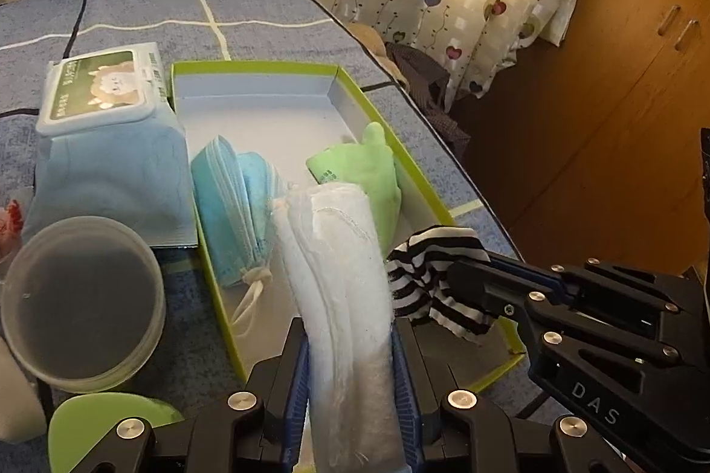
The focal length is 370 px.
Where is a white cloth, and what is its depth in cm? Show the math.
Pixel: (324, 226)
Edges: (308, 339), (391, 325)
Size in pixels = sqrt((391 - 308)**2 + (339 - 325)**2) = 84 px
Real size ~ 2.6 cm
Distance from the camera = focal length * real size / size in pixels = 370 * 2.6 / 84 = 11.5 cm
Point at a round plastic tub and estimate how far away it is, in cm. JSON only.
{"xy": [82, 302], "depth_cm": 11.1}
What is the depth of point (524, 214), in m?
0.970
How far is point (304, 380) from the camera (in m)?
0.096
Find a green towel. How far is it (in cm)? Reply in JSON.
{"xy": [364, 163], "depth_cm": 25.5}
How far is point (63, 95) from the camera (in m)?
0.142
